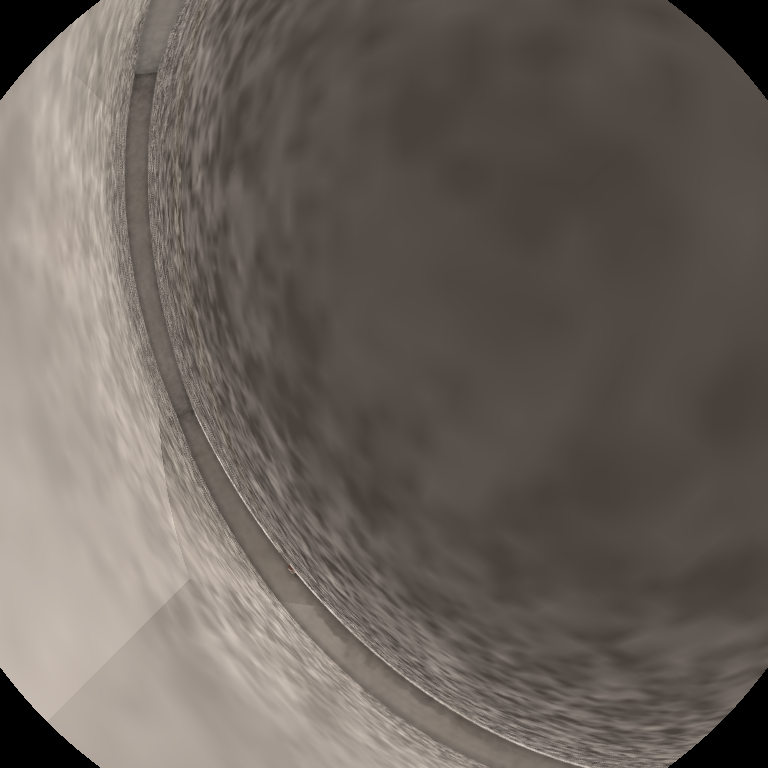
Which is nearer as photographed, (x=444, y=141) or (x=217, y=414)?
(x=444, y=141)

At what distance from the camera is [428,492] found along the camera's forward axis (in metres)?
0.136

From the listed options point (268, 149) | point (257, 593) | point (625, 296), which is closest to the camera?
point (625, 296)

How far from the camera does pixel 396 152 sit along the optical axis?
0.077 meters

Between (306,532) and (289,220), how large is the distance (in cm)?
43.1

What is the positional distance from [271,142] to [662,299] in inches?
7.77

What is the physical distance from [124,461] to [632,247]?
34.7cm

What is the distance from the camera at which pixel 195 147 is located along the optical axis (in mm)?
221

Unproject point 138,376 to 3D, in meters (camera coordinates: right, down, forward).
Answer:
(-0.567, -0.017, 0.494)

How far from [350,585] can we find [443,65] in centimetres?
53.3

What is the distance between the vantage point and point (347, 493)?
0.210 meters

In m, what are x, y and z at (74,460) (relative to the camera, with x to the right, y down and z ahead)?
(-0.172, 0.042, 0.088)

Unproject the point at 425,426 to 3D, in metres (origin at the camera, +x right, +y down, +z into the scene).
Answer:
(0.018, 0.018, 0.120)

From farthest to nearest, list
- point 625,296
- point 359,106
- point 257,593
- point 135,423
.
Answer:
point 257,593
point 135,423
point 359,106
point 625,296

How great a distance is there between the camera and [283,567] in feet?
3.827

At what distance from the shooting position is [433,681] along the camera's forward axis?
41.0cm

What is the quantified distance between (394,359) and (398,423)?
0.104ft

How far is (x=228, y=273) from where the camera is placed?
23.3 cm

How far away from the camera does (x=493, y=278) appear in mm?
76

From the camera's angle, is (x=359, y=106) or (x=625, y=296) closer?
(x=625, y=296)

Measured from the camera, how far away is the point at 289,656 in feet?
0.959

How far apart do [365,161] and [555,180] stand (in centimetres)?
7.1

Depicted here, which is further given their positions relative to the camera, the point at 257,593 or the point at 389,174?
the point at 257,593
